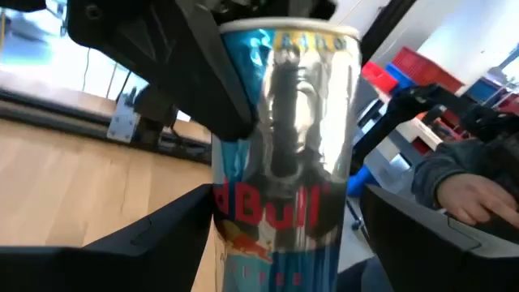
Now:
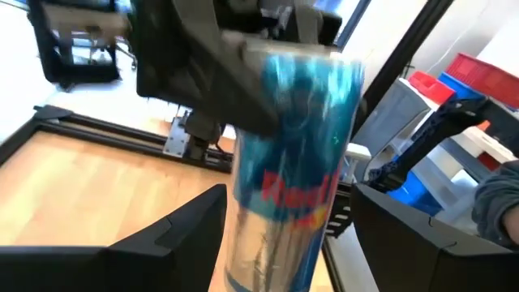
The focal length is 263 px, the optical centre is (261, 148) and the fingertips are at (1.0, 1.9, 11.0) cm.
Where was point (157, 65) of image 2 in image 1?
[104, 7]
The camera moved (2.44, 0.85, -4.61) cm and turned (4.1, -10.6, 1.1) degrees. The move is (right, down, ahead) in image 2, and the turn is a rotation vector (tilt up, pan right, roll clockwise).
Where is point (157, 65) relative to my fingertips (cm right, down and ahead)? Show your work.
Match in image 1: (104, 7)
Lens distortion: small
Without the rotation = (104, 7) rotated by (-4.1, 10.6, -1.1) degrees = (166, 43)
Disparity in y = 43 - 65 = -22 px
Pixels from centre = 43 - 148 = -105 px
Depth = (focal length · move down - pixels from centre · move ahead) / disparity = (263 · 0.85 - (-105) · (-4.61)) / (-22) = (223.55 - 484.05) / (-22) = -260.5 / (-22) = 11.8 cm
Right of the camera = (x - centre x) · depth / focal length = (157 - 261) · 11.8 / 263 = -4.7 cm
Down from the camera = (y - centre y) · depth / focal length = (65 - 148) · 11.8 / 263 = -3.7 cm
Offset = (right, down, depth) - fingertips = (-4.7, -3.7, 11.8) - (1.0, 1.9, 11.0) = (-5.7, -5.6, 0.8) cm
Would closing now pinch that exact spot? no
